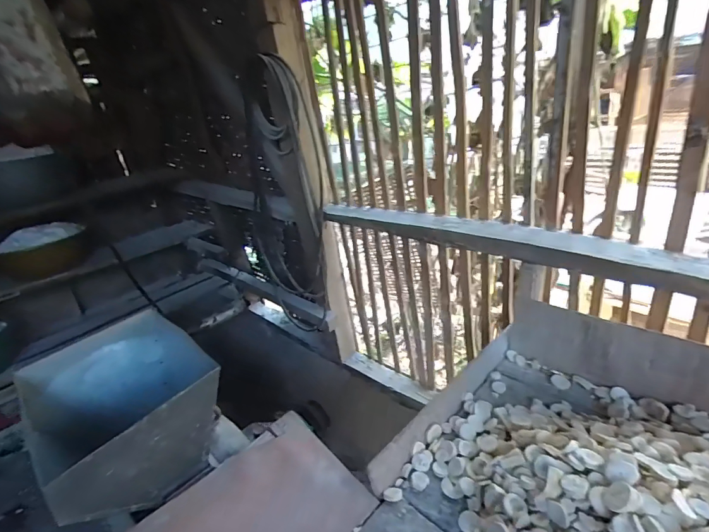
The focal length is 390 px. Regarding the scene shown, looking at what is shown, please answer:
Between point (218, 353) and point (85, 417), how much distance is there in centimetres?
116.2

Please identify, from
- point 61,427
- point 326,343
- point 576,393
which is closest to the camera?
point 61,427

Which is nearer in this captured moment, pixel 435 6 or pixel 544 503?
pixel 544 503

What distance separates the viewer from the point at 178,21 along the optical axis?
4.203 ft

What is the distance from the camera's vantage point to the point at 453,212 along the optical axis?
1009 millimetres

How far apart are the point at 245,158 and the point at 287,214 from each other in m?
0.309

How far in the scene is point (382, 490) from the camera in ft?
2.067

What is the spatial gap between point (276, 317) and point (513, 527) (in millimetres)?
1444

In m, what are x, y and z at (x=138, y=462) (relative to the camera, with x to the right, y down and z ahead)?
(-0.284, 0.258, 0.508)

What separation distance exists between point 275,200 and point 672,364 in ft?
3.784

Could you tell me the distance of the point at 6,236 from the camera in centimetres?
157.5

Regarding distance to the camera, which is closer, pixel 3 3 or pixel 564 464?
pixel 564 464

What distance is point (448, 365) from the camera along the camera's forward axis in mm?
1211

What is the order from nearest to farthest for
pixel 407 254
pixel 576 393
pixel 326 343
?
pixel 576 393, pixel 407 254, pixel 326 343

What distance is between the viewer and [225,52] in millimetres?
1322

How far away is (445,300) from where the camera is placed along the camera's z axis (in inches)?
45.24

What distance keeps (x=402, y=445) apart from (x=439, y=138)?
690mm

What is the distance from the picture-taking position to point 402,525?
0.583m

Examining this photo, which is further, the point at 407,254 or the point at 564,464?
the point at 407,254

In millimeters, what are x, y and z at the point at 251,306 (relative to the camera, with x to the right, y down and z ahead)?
(-501, 194, 1875)

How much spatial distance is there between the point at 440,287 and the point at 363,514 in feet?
2.202

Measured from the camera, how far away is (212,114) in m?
1.486

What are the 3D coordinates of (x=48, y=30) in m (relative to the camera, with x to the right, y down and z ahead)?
(-0.563, -0.433, 0.712)
